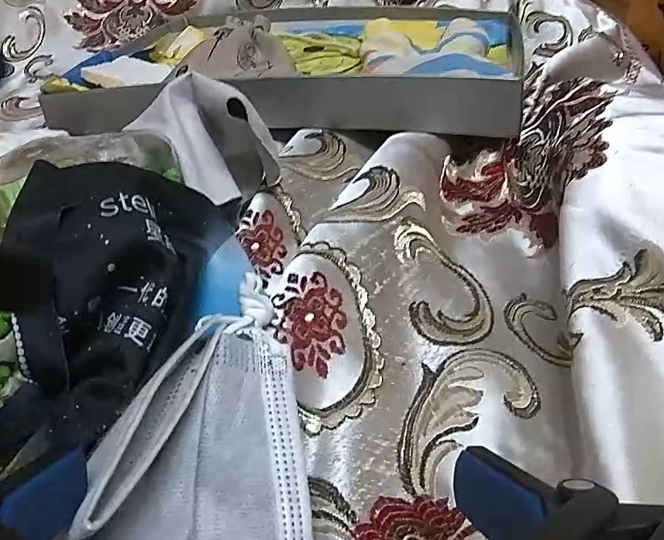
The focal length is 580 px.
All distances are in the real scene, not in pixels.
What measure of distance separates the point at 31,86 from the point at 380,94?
14.40 inches

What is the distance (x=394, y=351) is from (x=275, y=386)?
6.4 centimetres

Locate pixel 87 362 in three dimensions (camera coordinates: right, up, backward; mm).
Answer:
(-81, -30, -178)

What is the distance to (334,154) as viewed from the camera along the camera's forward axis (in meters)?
0.333

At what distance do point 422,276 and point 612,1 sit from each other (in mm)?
458

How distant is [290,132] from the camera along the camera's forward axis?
1.188 ft

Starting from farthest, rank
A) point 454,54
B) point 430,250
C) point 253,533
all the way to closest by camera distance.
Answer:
1. point 454,54
2. point 430,250
3. point 253,533

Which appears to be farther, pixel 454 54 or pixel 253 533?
pixel 454 54

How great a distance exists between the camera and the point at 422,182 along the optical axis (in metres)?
0.296

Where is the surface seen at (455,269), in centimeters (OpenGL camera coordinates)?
(6.0, 0.1, -27.2)

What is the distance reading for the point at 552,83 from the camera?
350mm

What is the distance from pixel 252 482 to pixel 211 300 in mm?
75

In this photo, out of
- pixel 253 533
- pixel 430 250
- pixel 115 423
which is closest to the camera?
pixel 253 533

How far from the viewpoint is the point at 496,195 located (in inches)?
12.84

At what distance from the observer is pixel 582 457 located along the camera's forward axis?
173 millimetres

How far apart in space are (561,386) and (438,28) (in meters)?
0.351

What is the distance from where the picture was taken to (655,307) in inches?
7.48

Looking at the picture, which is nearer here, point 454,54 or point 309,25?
point 454,54

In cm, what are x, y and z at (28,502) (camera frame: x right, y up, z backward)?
(-5.6, -4.3, -8.9)

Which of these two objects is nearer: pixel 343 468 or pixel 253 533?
pixel 253 533

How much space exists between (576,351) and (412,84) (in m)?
0.187

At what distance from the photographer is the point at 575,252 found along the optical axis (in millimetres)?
223

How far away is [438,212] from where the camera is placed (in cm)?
30.2
